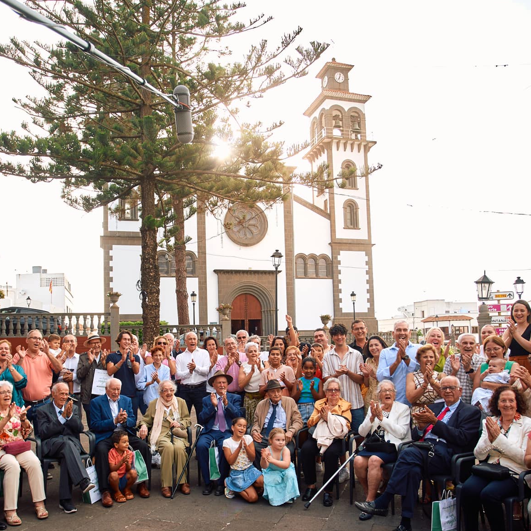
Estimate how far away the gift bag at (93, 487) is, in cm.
539.5
